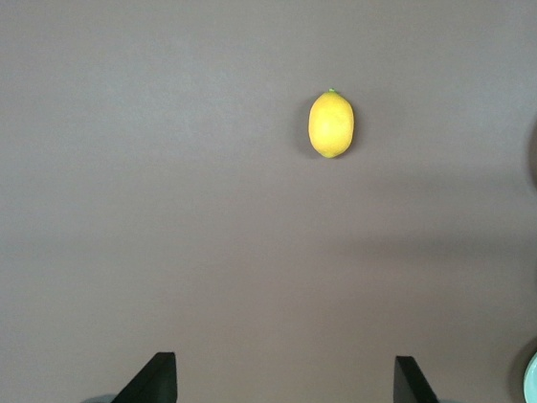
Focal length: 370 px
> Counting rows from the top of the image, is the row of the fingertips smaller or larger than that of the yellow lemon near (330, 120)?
The row number is larger for the fingertips.
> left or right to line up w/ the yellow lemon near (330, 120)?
From what I can see, right.
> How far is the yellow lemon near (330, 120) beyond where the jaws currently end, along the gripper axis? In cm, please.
34.6 cm more.
